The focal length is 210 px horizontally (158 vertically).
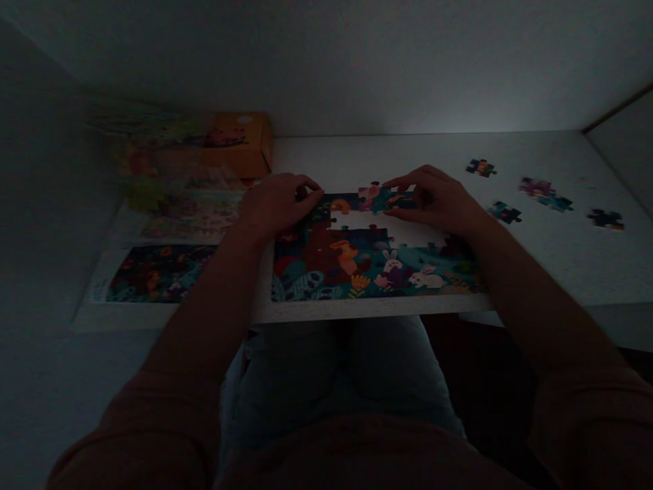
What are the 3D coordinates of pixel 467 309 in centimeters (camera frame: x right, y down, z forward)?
(19.7, 11.9, 28.4)

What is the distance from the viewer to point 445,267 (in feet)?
0.998

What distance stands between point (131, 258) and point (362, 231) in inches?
13.90

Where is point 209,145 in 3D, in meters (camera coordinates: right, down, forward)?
(-0.179, -0.202, 0.329)

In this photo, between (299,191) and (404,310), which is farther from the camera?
(299,191)

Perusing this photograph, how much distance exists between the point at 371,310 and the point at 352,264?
3.47 inches

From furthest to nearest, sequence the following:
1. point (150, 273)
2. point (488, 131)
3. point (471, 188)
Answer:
point (488, 131) → point (471, 188) → point (150, 273)

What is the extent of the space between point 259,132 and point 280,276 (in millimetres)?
305

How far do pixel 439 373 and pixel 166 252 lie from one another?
0.562 meters

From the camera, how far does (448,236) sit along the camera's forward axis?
0.324 metres

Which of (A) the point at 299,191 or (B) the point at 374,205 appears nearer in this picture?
(B) the point at 374,205

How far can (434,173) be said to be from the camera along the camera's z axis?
273mm

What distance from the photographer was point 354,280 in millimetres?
304

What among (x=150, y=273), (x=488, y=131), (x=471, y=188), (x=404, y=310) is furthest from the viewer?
(x=488, y=131)

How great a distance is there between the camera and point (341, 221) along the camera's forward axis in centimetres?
34.3

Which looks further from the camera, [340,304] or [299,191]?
[299,191]

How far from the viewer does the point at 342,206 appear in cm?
35.3

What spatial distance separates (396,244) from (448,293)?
11.7 centimetres

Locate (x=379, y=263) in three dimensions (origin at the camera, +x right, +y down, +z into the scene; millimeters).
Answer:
(79, 37, 310)

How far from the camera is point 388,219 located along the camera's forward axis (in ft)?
1.117

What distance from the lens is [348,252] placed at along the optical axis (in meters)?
0.321

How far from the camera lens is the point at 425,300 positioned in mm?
290

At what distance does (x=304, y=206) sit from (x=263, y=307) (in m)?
0.196
